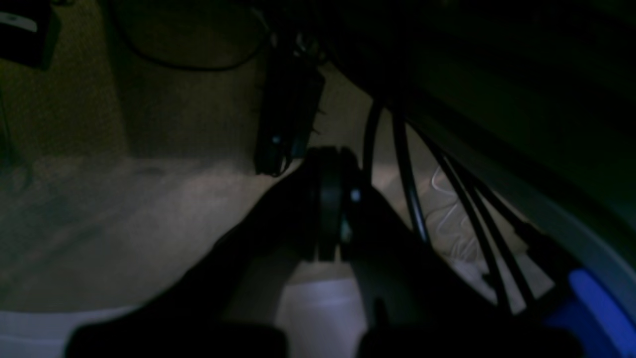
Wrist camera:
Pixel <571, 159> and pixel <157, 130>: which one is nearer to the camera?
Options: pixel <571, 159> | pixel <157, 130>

pixel <571, 159>

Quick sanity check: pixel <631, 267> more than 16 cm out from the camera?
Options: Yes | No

No

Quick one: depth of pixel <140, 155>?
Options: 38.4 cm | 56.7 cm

56.7 cm

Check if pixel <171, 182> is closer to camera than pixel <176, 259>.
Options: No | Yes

Yes

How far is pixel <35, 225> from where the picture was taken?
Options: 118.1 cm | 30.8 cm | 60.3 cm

60.3 cm

